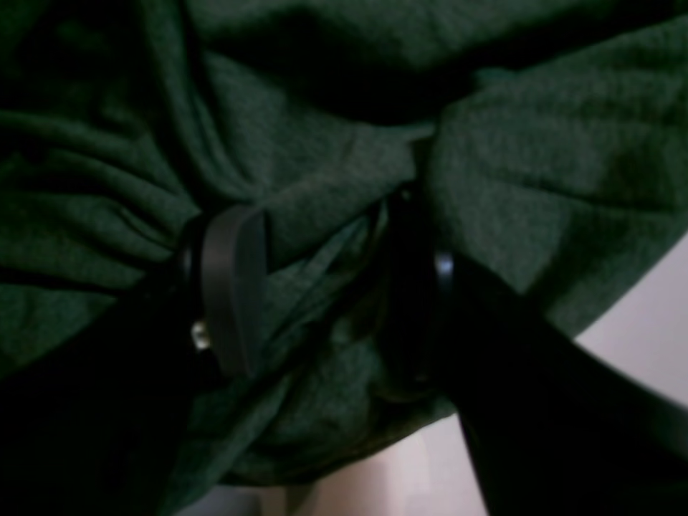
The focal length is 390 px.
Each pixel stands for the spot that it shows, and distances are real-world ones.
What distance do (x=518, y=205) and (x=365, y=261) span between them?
42 mm

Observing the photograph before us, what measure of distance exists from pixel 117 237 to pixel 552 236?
11.4cm

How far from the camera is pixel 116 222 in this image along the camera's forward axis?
0.101m

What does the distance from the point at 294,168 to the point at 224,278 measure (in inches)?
1.55

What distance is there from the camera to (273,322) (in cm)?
10.1

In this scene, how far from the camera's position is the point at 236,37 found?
0.100 metres

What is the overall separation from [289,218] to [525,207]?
2.42 inches

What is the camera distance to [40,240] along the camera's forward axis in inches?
3.95

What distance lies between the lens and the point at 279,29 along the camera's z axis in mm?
102

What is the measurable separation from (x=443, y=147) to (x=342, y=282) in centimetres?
4.3

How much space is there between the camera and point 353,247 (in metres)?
0.103

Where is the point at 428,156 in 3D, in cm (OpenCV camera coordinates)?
(2.1, -2.6, 10.1)

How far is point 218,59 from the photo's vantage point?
0.327 feet

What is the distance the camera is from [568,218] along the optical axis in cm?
10.6

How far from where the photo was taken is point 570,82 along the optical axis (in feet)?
0.336

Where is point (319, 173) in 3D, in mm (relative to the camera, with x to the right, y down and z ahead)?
(-7, -22, 102)

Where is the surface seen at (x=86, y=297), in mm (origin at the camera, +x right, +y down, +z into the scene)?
(-69, 11, 102)
